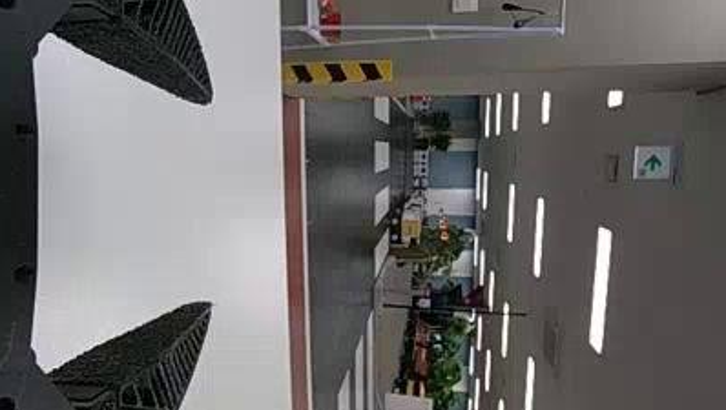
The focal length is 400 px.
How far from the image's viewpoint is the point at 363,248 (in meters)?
5.964

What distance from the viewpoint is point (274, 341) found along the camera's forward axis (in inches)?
23.92

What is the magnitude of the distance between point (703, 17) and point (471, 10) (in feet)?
3.347

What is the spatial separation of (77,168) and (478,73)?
2014 millimetres

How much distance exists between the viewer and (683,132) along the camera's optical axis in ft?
8.658

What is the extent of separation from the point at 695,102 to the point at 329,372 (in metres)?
3.815

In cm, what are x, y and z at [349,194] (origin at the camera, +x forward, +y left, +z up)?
(492.9, 16.8, 13.8)

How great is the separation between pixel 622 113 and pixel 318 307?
10.777 feet

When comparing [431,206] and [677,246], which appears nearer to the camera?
[677,246]

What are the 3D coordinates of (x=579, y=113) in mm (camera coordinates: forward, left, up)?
(4607, -2561, 1083)

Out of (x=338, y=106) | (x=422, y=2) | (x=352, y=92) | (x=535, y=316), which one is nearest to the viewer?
(x=422, y=2)

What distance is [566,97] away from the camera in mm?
5127

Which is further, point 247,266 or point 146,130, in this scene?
point 247,266

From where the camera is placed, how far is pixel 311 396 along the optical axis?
3.485 meters

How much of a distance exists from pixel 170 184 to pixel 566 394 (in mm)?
5620

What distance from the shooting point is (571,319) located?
4.634 metres

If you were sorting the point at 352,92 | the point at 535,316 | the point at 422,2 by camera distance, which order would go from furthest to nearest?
the point at 535,316
the point at 352,92
the point at 422,2

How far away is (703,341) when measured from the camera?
2.415 metres

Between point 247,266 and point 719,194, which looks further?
point 719,194

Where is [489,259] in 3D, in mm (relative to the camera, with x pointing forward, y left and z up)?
(9737, -3140, -1353)

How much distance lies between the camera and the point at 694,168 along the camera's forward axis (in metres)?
2.521

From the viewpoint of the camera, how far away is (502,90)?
8.183 ft

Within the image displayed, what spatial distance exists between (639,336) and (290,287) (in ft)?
9.231
